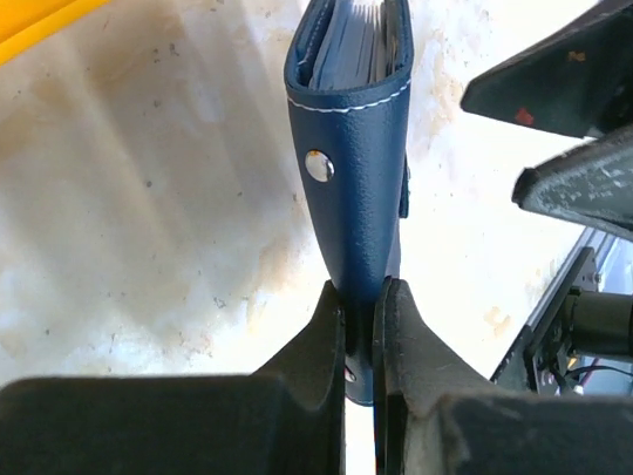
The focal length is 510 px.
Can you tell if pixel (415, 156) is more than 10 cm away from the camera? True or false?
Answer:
true
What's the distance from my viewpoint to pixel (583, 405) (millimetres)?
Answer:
31
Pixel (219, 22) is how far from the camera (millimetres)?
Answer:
183
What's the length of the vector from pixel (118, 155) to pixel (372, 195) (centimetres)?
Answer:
9.2
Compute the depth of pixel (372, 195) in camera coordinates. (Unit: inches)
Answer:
4.1
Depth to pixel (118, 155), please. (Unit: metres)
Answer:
0.160
